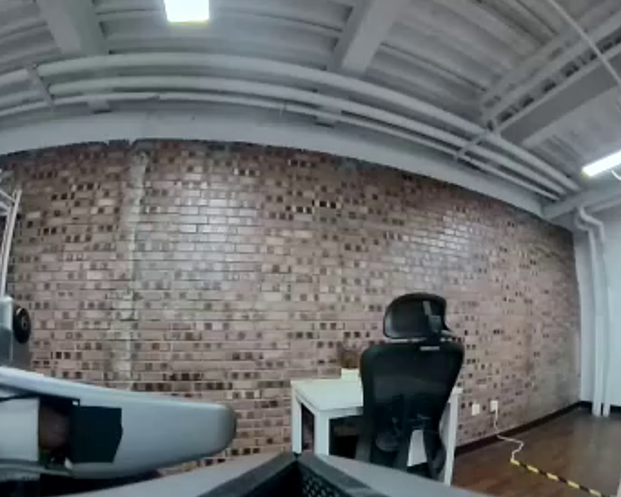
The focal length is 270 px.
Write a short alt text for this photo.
A black office chair at a white desk in front of a brick wall.
Given the spot at (387, 176) and the spot at (118, 438), return the one closer to the camera.
The spot at (118, 438)
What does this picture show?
It shows a room with a brick wall, a small white desk and a black high-backed chair, with part of a light-colored machine in the foreground.
I'm trying to figure out if the chair at pixel (411, 389) or the spot at (529, 146) is closer to the camera. Which?
The chair at pixel (411, 389)
Not the pixel distance, the real one: how far is the chair at pixel (411, 389) from the spot at (489, 483) in centimeters?
Roughly 126 cm
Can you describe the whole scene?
A wide-angle view shows an indoor space with a long brick wall, a dark floor and a white ceiling with exposed pipes and bright lights. A black office chair with a headrest stands by a white desk, and a cable runs from a wall outlet to a yellow and black striped strip on the floor. Parts of robotic-looking equipment fill the lower left and bottom edge of the view.
The spot at (489, 483) — depth in centimeters?
Roughly 121 cm
